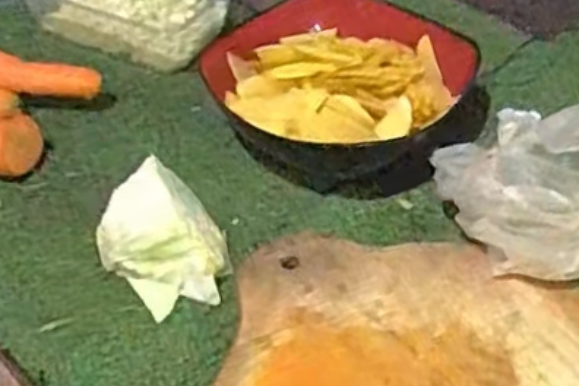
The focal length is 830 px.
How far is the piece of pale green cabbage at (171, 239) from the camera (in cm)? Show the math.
Edge pixels: (111, 192), (220, 303)
Physical span ≈ 9.4 cm
Span in pixels = sqrt((220 - 111)^2 + (303 - 192)^2) = 156 px
Distance = focal length * physical span / span in pixels = 830 * 9.4 / 156 = 50.0 cm
